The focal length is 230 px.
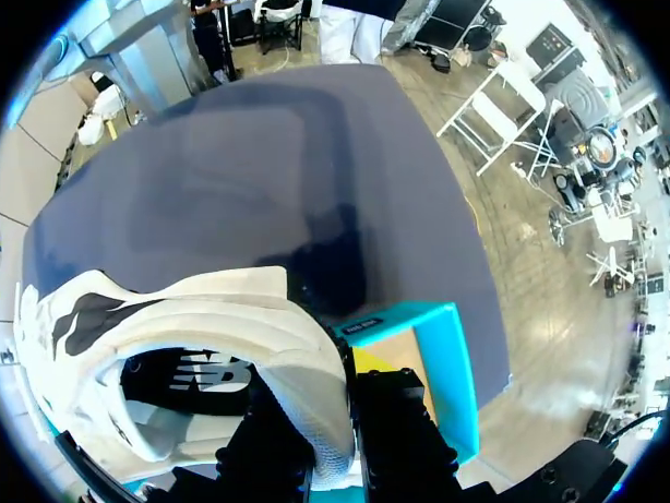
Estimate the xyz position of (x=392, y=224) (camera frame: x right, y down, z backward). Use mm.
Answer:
(107, -52, -422)

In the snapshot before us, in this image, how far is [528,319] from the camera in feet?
4.263

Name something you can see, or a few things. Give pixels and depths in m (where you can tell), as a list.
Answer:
- shoe (210,330)
- box wall (449,362): 0.287 m

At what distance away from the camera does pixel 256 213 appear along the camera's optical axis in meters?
0.393

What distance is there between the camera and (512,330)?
126.1 centimetres

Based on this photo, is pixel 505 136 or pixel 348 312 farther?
pixel 505 136

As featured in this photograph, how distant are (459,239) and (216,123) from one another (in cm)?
59.9

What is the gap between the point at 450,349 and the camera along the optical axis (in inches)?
10.96

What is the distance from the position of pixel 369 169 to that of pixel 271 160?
7.69 inches

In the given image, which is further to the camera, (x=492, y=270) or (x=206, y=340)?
(x=492, y=270)

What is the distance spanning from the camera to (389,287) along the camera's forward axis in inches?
15.67

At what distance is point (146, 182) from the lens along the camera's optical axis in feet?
1.226

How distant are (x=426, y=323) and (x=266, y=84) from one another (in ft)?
2.110

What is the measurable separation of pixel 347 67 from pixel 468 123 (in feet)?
5.526

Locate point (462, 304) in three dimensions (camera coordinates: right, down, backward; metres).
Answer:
(0.259, 0.107, -0.411)

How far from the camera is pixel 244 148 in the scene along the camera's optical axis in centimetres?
41.5

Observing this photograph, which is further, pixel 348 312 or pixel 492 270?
pixel 492 270

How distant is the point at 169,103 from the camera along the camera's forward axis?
60.2 centimetres
